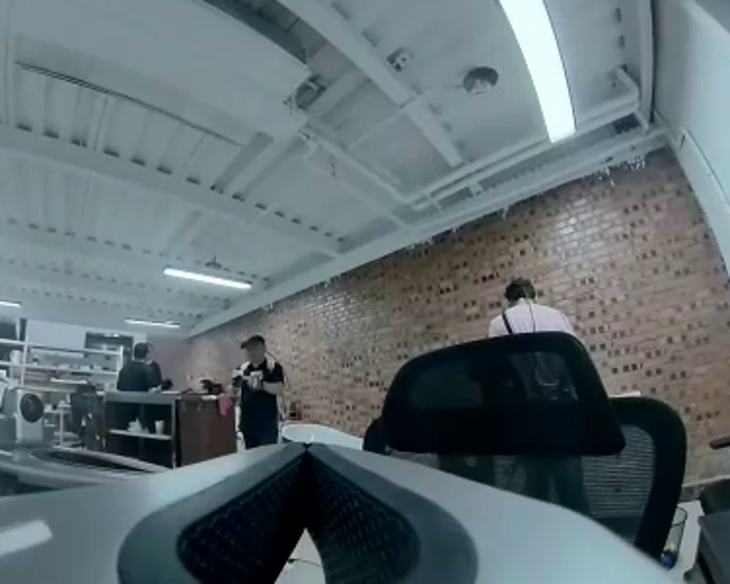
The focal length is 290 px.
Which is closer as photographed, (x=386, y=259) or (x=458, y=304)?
(x=458, y=304)

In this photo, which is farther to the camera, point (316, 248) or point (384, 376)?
point (316, 248)

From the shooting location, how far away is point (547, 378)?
1.162 feet

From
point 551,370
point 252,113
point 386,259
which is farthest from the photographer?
point 386,259

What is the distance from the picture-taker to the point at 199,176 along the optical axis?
2.23 meters

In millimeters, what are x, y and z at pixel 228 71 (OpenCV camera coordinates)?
(-622, -1102, 1149)

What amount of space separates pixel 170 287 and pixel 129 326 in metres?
1.24

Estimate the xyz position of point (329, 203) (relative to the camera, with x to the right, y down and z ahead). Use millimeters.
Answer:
(-348, -923, 2971)

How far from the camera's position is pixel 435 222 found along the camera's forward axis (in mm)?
2833

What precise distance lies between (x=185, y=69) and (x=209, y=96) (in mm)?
195

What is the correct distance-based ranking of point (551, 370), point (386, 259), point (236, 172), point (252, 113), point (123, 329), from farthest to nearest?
point (123, 329)
point (386, 259)
point (236, 172)
point (252, 113)
point (551, 370)

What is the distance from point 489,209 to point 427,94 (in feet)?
4.05

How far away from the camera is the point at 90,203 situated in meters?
2.11

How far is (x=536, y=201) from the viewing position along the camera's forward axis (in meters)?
2.35

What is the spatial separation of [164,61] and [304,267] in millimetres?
3220

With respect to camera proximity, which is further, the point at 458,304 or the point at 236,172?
the point at 458,304

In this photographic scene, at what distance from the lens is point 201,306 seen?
4309 millimetres

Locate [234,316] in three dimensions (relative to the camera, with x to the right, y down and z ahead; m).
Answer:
(-2.175, 0.403, 4.575)

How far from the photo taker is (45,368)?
2956mm

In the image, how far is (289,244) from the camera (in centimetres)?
367.2

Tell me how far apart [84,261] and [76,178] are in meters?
1.93

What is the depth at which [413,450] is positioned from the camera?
1.489ft

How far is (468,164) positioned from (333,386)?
269.2 cm
